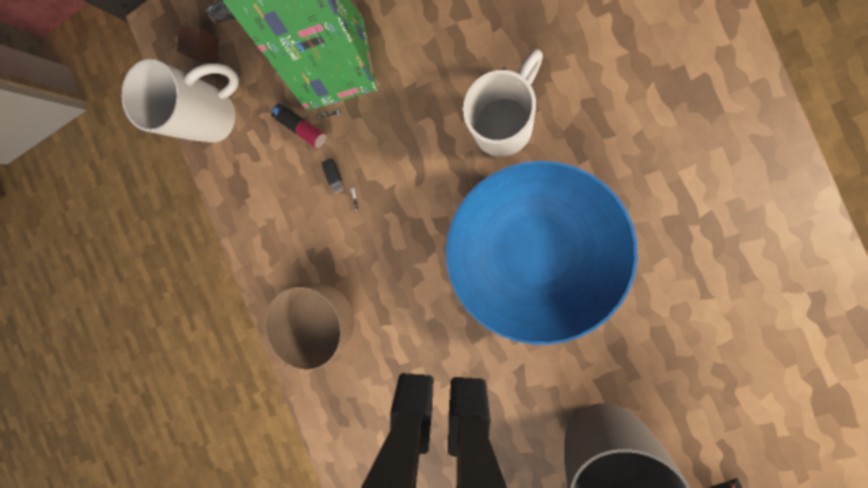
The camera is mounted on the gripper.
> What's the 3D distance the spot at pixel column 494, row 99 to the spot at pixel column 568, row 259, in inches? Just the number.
7.6
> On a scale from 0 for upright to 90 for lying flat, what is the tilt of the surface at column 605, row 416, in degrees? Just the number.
5
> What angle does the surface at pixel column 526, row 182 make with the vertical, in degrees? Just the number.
39
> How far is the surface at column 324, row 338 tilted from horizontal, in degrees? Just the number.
0
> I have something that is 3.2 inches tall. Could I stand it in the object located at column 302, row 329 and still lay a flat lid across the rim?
no
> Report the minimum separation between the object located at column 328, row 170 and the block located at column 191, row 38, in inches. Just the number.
7.9
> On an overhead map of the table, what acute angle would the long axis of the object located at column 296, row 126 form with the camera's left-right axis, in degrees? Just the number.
34
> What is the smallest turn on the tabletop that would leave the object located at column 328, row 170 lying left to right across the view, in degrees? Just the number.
68
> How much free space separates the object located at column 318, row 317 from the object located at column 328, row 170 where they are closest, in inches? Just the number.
4.5
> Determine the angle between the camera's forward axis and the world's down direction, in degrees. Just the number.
13
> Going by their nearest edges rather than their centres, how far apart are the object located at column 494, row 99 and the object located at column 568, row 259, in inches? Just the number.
0.7
